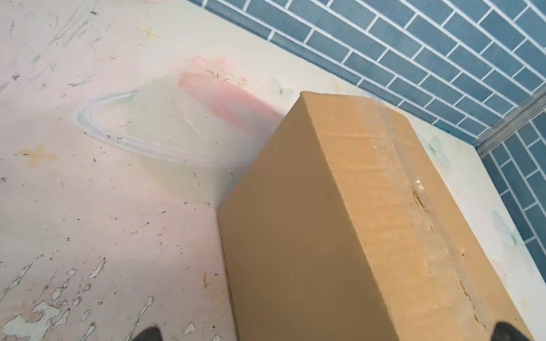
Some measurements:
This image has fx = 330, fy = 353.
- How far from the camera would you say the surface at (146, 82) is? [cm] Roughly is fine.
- 41 cm
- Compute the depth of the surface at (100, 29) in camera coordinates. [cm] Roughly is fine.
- 43 cm
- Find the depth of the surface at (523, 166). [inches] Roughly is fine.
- 29 in
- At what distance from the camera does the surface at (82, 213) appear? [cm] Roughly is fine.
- 30 cm
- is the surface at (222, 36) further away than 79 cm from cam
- nope
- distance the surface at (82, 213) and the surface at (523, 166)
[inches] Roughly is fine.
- 36 in
